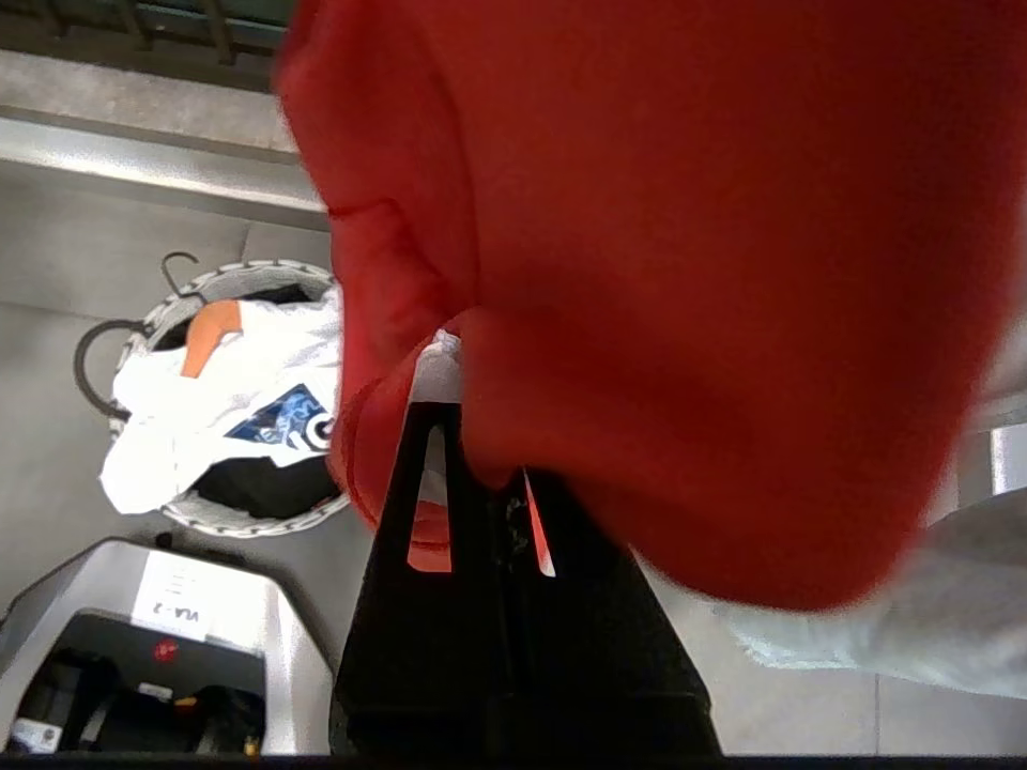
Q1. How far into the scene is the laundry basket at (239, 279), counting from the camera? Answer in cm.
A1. 85.6 cm from the camera.

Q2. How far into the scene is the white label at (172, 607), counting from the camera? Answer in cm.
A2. 85.4 cm from the camera.

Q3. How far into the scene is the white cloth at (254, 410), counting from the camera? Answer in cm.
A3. 80.5 cm from the camera.

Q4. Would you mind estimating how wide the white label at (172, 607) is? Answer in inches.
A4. Somewhere near 3.6 in.

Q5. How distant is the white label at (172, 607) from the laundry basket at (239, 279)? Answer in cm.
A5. My estimate is 41.8 cm.

